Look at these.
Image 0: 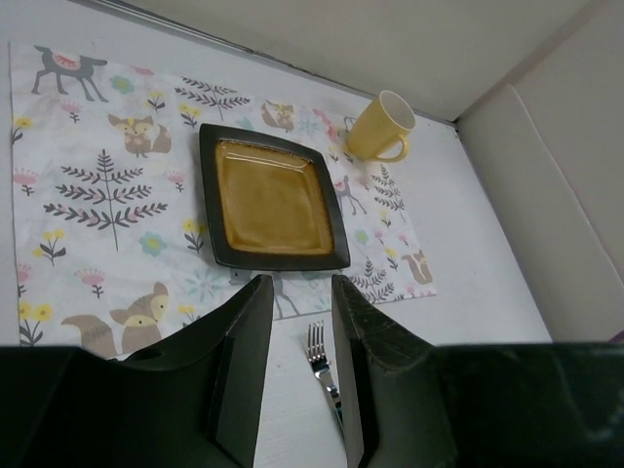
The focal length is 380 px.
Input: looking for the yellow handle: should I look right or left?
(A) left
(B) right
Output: (B)
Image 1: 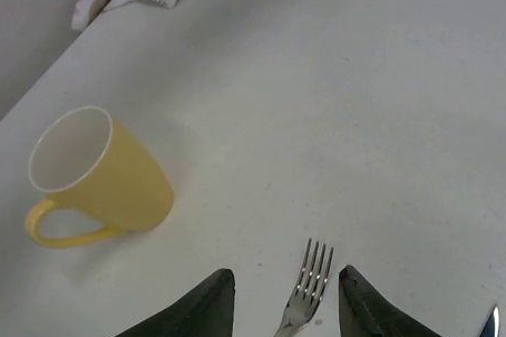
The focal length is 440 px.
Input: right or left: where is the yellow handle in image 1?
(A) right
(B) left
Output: (B)
